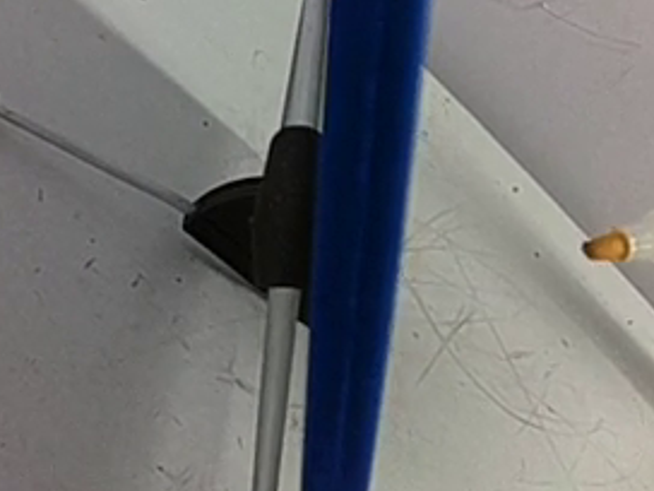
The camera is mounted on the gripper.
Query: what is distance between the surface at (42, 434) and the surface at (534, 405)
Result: 28.9 cm
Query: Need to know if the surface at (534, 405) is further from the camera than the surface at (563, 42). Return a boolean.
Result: False
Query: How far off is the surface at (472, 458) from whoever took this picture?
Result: 35.4 cm
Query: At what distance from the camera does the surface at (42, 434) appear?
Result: 21.3 cm
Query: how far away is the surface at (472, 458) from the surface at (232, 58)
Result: 25.0 cm
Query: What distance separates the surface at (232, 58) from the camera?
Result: 44.9 cm
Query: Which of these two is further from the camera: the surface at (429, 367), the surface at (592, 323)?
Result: The surface at (592, 323)
